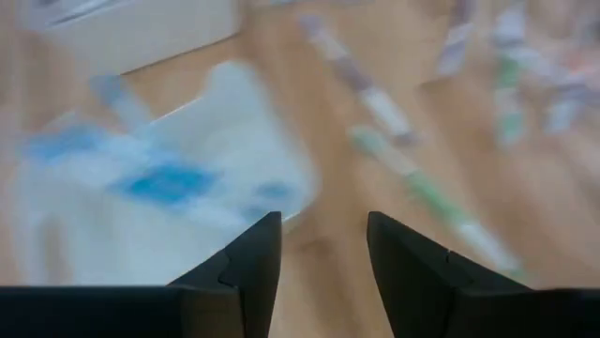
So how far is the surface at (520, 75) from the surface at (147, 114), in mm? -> Approx. 390 mm
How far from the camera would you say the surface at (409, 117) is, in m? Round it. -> Approx. 0.30 m
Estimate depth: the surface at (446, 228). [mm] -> Approx. 261 mm
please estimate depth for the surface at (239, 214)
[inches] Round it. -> Approx. 9 in
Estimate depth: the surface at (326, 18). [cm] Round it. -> Approx. 35 cm
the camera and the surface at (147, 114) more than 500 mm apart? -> No
